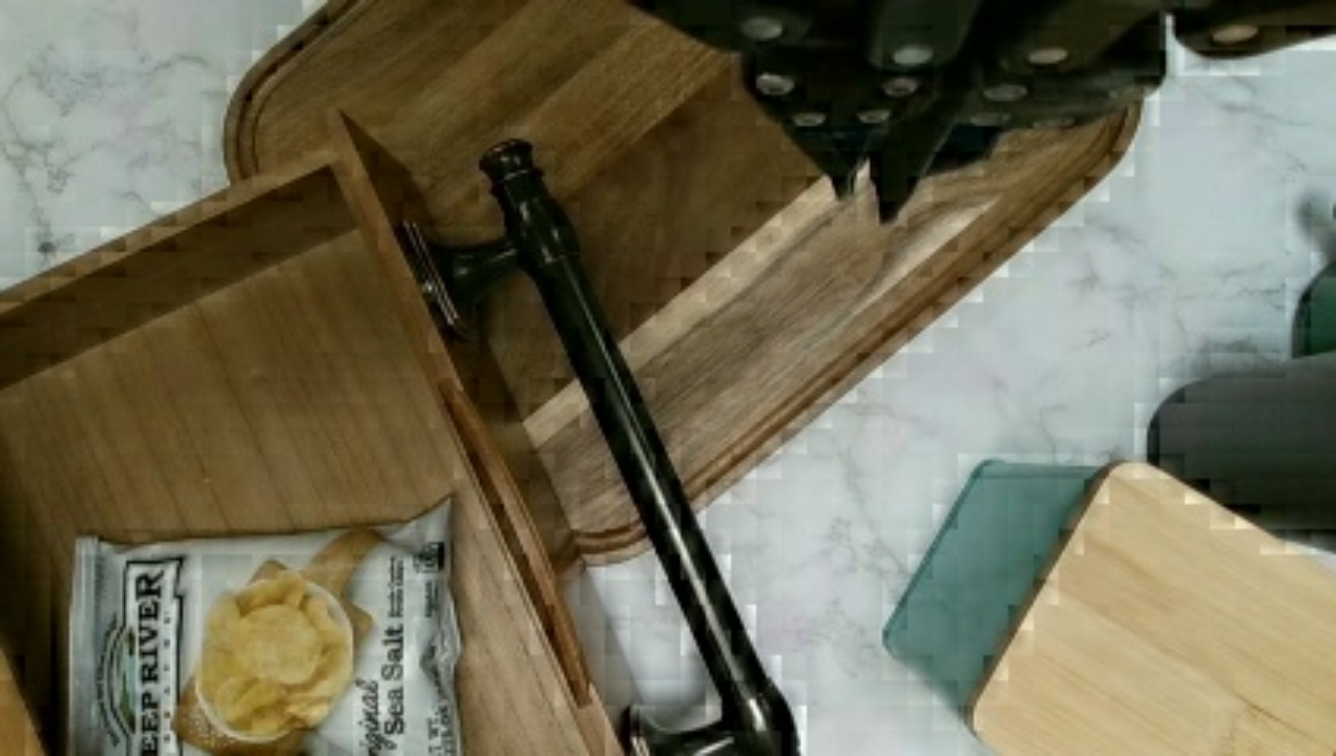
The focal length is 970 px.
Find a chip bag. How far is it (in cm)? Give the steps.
Position in the image: (266, 644)
Opposite edges: (70, 629), (455, 629)
Apparent size = 455 - 70 = 385 px
Physical size: about 17.4 cm
Depth = focal length * physical size / apparent size = 970 * 17.4 / 385 = 43.8 cm
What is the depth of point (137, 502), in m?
0.461
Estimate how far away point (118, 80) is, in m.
0.497
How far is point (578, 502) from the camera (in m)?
0.477
